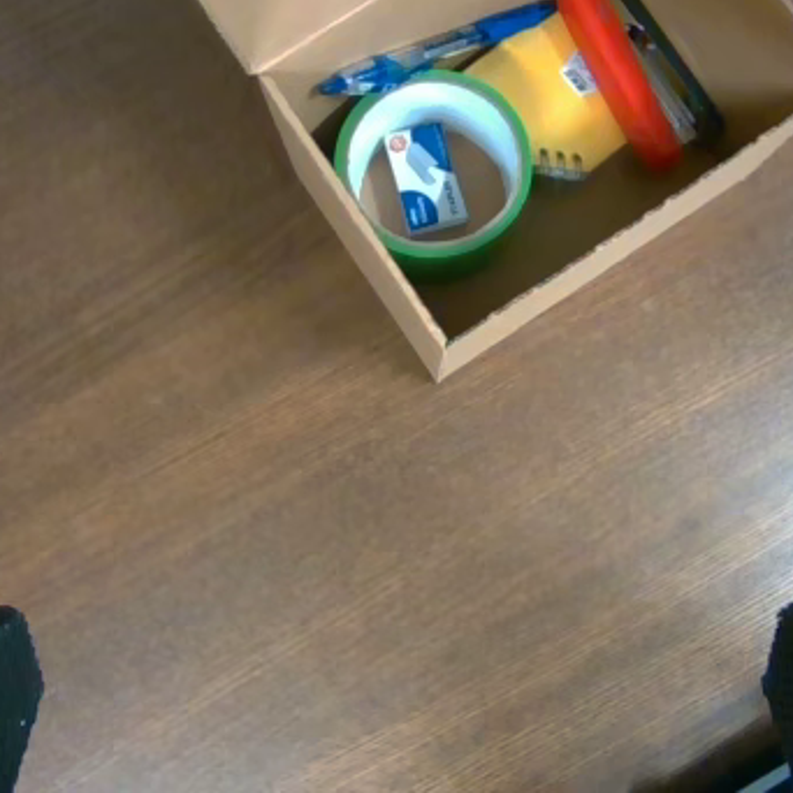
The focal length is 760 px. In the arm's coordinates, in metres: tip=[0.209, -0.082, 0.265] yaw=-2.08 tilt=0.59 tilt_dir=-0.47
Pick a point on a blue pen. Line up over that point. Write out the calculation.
Blue pen: at (388, 70)
Where the gripper would land: (426, 522)
Offset right in the image ≈ -0.016 m
Offset up in the image ≈ 0.202 m
Image right, in the arm's axes = (cos(yaw), sin(yaw)) = (cos(-2.08), sin(-2.08)) = (-0.487, -0.873)
Image up, in the arm's axes = (-sin(yaw), cos(yaw)) = (0.873, -0.487)
Move = offset right × image right + offset up × image up = -0.016 × (-0.487, -0.873) + 0.202 × (0.873, -0.487) = (0.184, -0.084) m
Goal = tip + move = (0.209, -0.082) + (0.184, -0.084) = (0.393, -0.166) m
Length of the move = √(0.184² + (-0.084)²) = 0.202 m
Lined up before moving (within 0.02 m)? 0.202 ≥ 0.02, so no
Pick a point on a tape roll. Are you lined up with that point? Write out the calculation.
Tape roll: at (444, 98)
Where the gripper would land: (426, 522)
Offset right in the image ≈ 0.008 m
Offset up in the image ≈ 0.200 m
Image right, in the arm's axes = (cos(yaw), sin(yaw)) = (cos(-2.08), sin(-2.08)) = (-0.487, -0.873)
Image up, in the arm's axes = (-sin(yaw), cos(yaw)) = (0.873, -0.487)
Move = offset right × image right + offset up × image up = 0.008 × (-0.487, -0.873) + 0.200 × (0.873, -0.487) = (0.171, -0.104) m
Goal = tip + move = (0.209, -0.082) + (0.171, -0.104) = (0.380, -0.186) m
Length of the move = √(0.171² + (-0.104)²) = 0.200 m
Lined up (within 0.02 m)? 0.200 ≥ 0.02, so no
